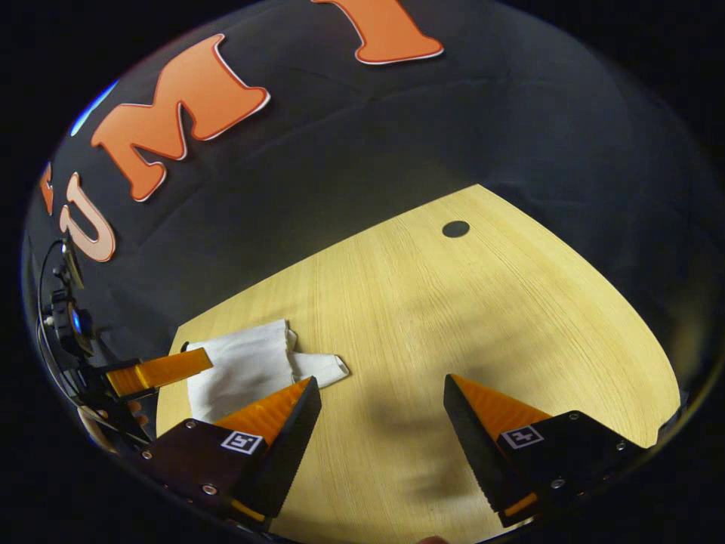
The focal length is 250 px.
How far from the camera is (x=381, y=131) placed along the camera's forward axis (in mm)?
398

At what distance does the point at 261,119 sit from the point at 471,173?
1.573ft

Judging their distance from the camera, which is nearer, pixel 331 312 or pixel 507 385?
pixel 507 385

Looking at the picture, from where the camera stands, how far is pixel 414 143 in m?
0.43

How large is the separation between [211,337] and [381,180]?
633mm

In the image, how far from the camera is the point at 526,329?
24.3 centimetres

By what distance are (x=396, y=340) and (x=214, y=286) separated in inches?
21.97

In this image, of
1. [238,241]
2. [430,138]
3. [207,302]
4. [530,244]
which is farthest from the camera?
[207,302]

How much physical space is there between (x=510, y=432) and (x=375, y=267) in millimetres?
411

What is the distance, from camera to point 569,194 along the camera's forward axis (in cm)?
42.0

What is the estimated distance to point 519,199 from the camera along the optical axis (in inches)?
20.49

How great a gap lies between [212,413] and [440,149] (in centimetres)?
75.6

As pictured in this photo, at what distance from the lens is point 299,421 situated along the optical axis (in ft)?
0.32

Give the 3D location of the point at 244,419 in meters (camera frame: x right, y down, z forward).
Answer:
(-0.060, 0.082, 0.088)

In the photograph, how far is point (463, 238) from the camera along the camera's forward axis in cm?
41.9

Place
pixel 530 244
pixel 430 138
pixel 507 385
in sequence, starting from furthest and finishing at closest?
1. pixel 430 138
2. pixel 530 244
3. pixel 507 385

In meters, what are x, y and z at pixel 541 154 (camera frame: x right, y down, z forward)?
(0.449, -0.347, 0.418)

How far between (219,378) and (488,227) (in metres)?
0.62

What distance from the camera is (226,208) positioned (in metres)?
0.45

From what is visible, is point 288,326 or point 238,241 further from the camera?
point 238,241

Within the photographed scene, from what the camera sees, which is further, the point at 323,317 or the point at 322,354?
the point at 323,317

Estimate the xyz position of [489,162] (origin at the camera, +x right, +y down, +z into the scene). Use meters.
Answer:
(0.303, -0.306, 0.471)

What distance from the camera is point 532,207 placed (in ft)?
1.69
